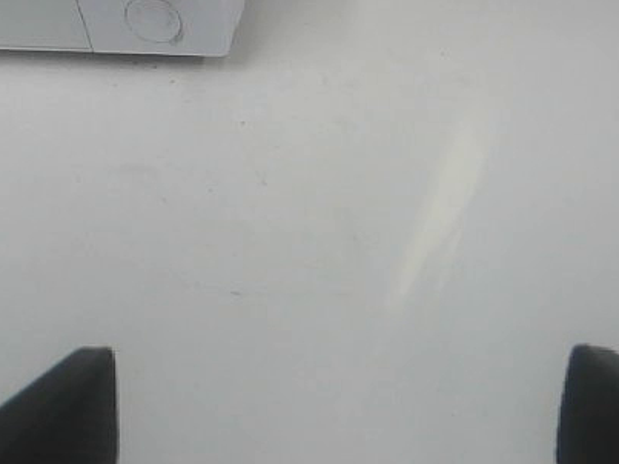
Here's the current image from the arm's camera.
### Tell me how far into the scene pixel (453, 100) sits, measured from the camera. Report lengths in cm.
About 50.8cm

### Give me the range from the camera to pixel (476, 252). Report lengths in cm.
About 42.9cm

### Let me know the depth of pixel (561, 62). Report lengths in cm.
About 53.0cm

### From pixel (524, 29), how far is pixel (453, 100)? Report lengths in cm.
About 9.6cm

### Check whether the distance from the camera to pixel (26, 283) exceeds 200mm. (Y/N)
Y

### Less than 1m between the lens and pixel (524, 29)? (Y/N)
Y

